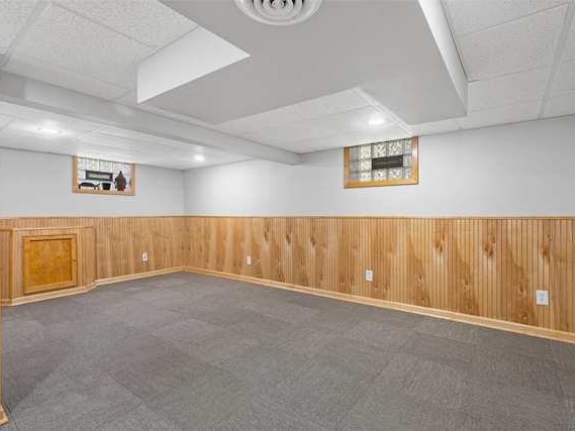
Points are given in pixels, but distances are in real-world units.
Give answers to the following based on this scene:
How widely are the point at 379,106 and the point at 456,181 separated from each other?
62.1 inches

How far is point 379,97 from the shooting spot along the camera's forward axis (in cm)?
213

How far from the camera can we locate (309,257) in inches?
190

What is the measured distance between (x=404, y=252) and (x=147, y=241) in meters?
4.92

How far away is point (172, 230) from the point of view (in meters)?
6.68

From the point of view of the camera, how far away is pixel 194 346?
2.85 m

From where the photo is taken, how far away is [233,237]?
5.88 m

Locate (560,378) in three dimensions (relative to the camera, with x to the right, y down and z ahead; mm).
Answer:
(2081, 1240, 2271)

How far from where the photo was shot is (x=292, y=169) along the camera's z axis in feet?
16.8

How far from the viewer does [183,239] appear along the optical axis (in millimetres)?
6844

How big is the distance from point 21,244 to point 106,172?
6.40 feet

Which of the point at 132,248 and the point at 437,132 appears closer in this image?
the point at 437,132

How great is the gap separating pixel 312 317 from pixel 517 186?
2710 millimetres

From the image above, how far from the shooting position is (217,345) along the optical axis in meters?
2.87

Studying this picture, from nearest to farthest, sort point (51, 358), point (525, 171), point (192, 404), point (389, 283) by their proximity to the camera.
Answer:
point (192, 404)
point (51, 358)
point (525, 171)
point (389, 283)

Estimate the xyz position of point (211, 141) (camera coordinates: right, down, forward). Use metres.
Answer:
(-0.90, -0.88, 3.64)

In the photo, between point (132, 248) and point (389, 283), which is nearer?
point (389, 283)

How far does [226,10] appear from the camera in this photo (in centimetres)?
123

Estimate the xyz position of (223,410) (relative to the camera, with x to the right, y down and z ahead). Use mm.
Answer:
(-401, 1236, 1938)

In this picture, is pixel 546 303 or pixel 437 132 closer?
pixel 546 303

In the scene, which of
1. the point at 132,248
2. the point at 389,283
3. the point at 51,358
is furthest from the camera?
the point at 132,248

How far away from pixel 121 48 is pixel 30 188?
4236 millimetres

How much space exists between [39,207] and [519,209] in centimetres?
670
